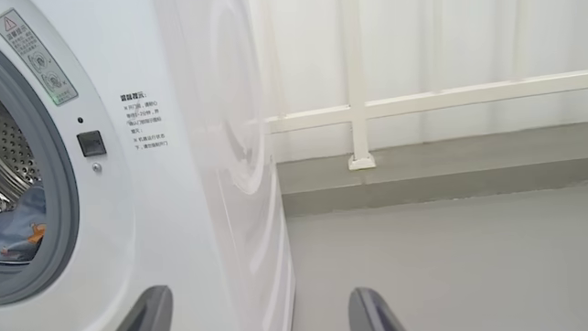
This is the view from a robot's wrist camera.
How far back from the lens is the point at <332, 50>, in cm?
130 cm
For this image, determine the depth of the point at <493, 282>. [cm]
88 cm
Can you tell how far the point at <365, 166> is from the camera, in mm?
1324 mm
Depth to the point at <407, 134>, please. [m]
1.42 m
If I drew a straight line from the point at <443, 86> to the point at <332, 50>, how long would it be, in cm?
32 cm
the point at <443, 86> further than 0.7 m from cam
Yes
